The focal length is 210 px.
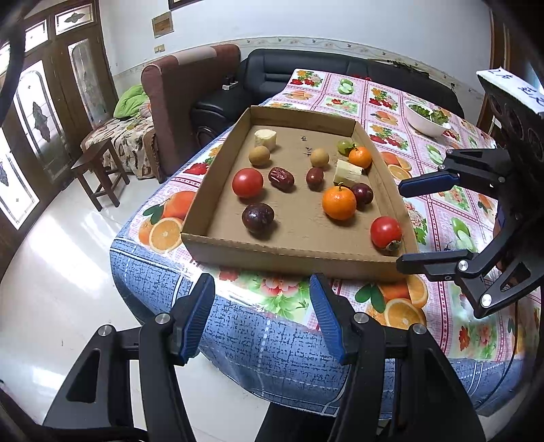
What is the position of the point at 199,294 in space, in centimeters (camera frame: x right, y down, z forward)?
(-3.0, 3.4, 9.2)

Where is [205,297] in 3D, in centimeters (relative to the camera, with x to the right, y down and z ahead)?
(-2.8, 3.7, 9.6)

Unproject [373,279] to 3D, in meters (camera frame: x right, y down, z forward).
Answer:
(0.099, 0.050, 0.162)

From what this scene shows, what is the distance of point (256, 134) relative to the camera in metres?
0.283

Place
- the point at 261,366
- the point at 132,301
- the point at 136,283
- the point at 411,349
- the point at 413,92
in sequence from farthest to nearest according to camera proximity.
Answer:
the point at 413,92, the point at 132,301, the point at 136,283, the point at 261,366, the point at 411,349

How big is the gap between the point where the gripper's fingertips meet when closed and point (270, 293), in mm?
41

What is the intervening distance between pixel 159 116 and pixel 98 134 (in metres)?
1.257

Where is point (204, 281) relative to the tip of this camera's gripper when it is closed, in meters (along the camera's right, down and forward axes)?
(-0.030, -0.004, -0.026)

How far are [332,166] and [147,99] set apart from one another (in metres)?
2.370

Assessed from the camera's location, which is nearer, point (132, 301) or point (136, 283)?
point (136, 283)

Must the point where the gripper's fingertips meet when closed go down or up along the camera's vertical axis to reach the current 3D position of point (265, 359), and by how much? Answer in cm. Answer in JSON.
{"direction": "down", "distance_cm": 7.0}

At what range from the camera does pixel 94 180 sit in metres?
1.669

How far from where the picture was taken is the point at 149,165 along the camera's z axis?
1.477m

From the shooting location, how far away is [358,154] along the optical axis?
10.23 inches

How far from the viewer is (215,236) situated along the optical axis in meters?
0.202

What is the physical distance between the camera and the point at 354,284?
16.8 cm

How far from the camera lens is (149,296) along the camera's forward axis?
0.173 m

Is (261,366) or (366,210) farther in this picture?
(366,210)

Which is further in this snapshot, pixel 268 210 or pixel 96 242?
pixel 96 242

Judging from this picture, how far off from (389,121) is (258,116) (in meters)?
0.344

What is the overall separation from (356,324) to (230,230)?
157 millimetres

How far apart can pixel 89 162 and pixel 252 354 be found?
5.434 ft

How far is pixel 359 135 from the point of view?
31.6cm

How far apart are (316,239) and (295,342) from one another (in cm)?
9.9

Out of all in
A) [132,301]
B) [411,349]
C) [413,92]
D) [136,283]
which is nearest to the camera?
[411,349]

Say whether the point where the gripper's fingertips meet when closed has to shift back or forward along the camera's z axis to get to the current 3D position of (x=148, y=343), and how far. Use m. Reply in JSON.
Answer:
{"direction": "back", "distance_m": 0.073}

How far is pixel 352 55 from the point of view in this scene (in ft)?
3.889
